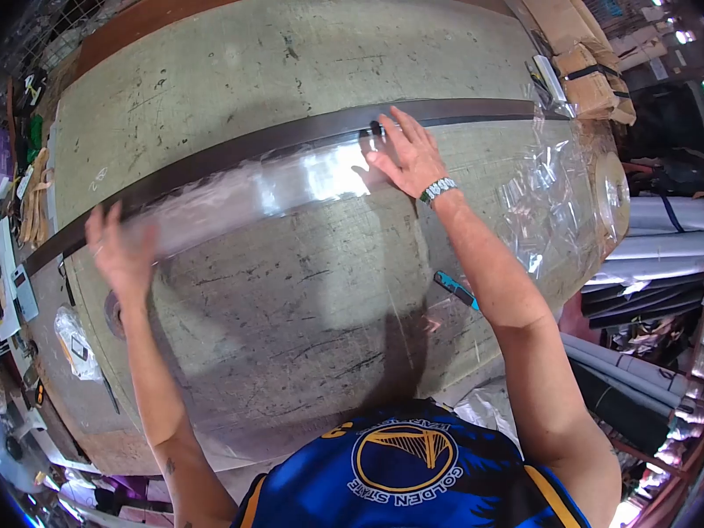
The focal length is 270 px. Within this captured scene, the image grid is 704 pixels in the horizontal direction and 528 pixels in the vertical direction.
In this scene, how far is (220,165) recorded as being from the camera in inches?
15.56

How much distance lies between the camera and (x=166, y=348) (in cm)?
38.6

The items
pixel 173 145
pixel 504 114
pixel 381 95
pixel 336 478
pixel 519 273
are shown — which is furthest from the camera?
pixel 504 114

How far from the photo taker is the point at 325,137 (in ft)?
1.433

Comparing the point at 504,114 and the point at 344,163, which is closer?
the point at 344,163

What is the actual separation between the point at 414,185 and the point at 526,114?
511mm

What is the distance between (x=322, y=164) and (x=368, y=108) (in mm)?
152

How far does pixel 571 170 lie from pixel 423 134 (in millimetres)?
602

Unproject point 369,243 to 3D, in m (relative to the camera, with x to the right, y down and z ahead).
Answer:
(0.031, -0.037, 0.477)

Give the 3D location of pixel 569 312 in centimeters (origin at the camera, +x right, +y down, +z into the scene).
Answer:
(199.1, 45.3, 185.9)

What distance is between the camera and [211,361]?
0.416 metres

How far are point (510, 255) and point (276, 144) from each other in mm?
402

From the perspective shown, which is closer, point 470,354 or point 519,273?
point 519,273

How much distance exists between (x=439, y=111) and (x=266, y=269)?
18.75 inches

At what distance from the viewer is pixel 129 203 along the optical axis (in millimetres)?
355

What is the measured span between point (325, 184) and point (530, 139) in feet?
1.895

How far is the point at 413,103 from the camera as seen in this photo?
18.68 inches

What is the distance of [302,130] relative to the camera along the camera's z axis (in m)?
0.427

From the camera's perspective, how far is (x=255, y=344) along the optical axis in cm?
43.7

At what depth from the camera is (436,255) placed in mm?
513

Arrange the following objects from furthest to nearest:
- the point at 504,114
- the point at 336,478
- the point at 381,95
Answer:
the point at 504,114 > the point at 381,95 > the point at 336,478

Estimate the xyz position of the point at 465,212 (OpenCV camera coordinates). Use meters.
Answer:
(0.161, -0.073, 0.356)
